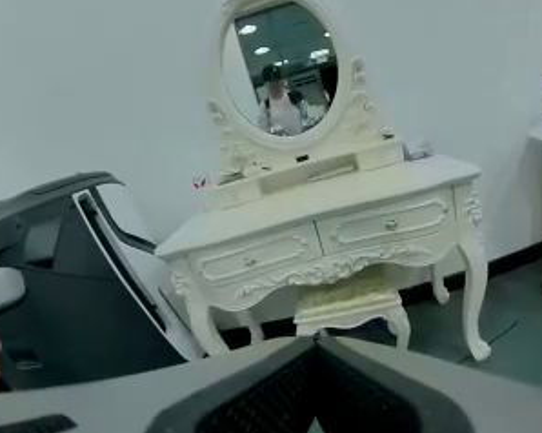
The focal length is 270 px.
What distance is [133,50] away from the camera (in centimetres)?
97.5

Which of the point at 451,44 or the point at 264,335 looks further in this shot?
the point at 264,335

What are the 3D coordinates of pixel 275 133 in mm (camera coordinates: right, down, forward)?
(14, -326, 1057)

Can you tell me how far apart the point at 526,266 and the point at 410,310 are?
711 mm

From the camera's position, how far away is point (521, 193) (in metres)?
0.961

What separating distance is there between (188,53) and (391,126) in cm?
83.8

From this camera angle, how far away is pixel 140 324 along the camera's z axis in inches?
33.47

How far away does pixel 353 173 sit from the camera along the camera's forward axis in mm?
941

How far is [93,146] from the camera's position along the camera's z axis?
43.48 inches

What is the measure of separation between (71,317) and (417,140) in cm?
118.3

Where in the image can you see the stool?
(351, 288)

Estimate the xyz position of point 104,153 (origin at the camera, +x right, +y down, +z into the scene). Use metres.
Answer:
(-0.725, -0.263, 1.110)

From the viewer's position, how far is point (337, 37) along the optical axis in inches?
34.85

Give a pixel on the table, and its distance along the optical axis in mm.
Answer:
(324, 219), 725 mm

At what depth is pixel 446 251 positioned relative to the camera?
2.271 ft

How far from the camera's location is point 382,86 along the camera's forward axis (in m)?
0.915

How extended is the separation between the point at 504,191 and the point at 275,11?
1255mm

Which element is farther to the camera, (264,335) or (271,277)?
(264,335)
